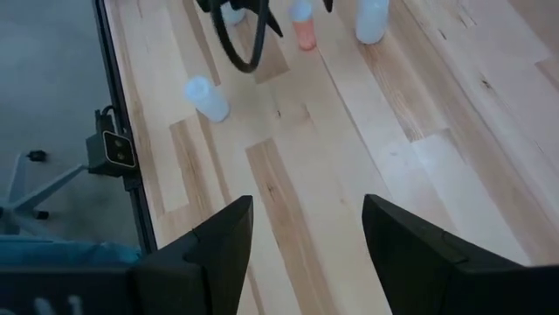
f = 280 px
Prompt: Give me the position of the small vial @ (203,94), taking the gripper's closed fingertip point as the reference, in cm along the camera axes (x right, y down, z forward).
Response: (-9.7, -9.0, 20.2)

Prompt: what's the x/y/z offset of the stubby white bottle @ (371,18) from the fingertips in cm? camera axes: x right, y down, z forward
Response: (8.8, -17.3, 19.8)

